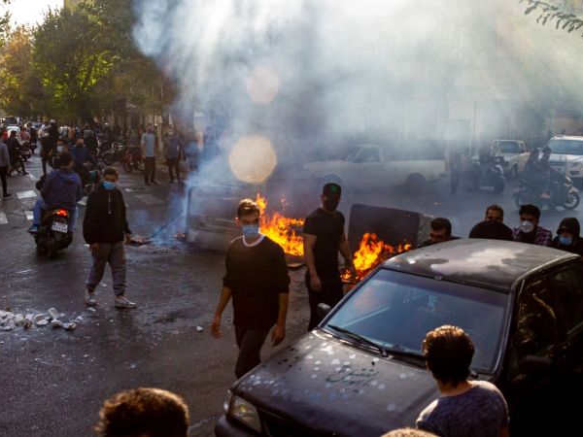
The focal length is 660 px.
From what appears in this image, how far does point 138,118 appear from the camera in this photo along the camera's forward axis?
49.9m

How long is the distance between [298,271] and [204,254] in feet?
5.86

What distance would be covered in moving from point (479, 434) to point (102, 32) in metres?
24.5

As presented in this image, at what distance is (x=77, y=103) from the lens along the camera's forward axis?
141 feet

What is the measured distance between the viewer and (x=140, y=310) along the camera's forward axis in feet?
26.4

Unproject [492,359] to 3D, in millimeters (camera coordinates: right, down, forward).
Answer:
(1217, 859, 4078)

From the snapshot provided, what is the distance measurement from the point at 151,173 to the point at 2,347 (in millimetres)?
14873

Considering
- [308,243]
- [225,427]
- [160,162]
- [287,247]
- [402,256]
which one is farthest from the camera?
[160,162]

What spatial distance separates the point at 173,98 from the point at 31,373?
2030 centimetres

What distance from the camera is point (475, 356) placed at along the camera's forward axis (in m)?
4.14

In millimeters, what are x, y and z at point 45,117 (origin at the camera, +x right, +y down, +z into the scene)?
(-26957, -11119, 70851)

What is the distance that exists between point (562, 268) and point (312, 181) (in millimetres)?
7239

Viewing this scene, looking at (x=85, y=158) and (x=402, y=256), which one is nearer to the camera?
(x=402, y=256)

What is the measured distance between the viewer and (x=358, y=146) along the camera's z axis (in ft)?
61.7

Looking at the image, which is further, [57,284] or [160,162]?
[160,162]

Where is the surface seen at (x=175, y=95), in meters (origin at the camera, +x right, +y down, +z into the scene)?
(-4.45, -4.71, 25.03)

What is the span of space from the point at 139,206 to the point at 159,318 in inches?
360

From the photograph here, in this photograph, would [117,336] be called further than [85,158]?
No

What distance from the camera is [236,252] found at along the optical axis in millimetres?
5047

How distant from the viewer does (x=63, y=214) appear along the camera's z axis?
427 inches

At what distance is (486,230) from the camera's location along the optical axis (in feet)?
23.8

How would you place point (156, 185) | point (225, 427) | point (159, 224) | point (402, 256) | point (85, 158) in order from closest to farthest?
point (225, 427) → point (402, 256) → point (159, 224) → point (85, 158) → point (156, 185)

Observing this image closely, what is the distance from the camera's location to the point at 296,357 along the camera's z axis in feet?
14.0
